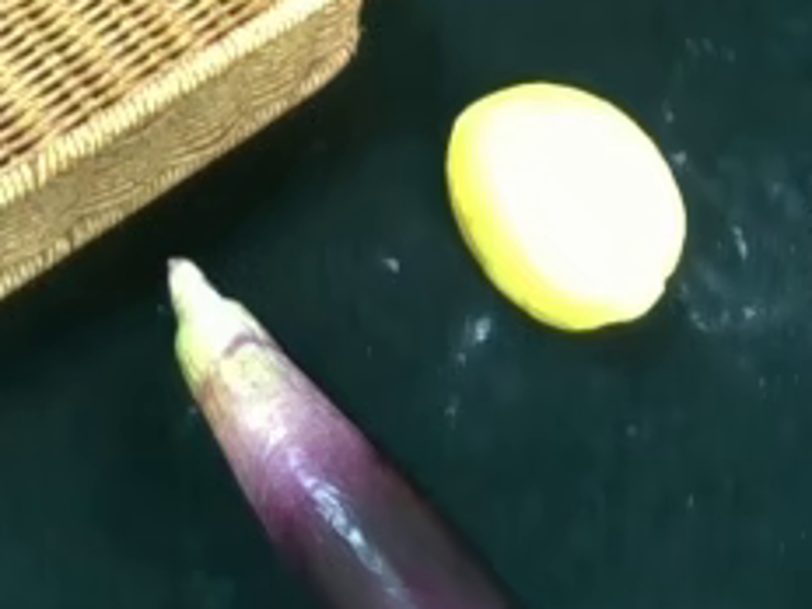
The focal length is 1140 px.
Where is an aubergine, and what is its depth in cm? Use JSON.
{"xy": [379, 547], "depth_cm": 30.3}
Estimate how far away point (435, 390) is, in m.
0.36
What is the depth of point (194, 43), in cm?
38.5
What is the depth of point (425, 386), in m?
0.36
